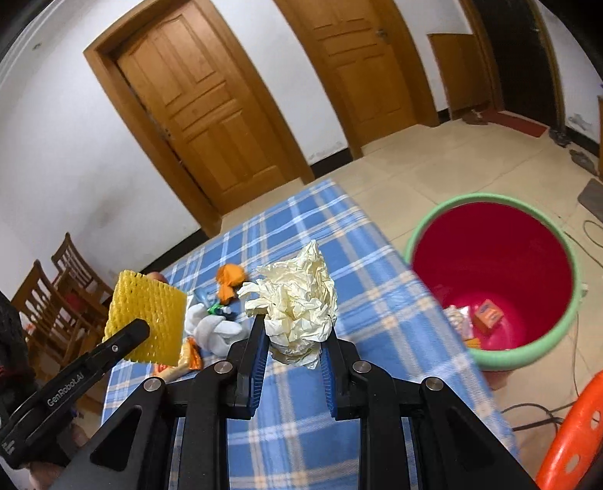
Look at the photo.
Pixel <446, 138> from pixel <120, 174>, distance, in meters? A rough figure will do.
2.6
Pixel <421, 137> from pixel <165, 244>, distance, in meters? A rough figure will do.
2.4
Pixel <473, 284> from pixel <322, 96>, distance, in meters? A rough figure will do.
1.6
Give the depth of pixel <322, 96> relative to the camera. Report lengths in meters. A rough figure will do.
1.5
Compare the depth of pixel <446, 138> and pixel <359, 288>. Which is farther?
pixel <446, 138>
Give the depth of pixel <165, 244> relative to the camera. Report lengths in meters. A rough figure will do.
1.8
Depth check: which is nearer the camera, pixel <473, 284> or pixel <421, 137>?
pixel <473, 284>
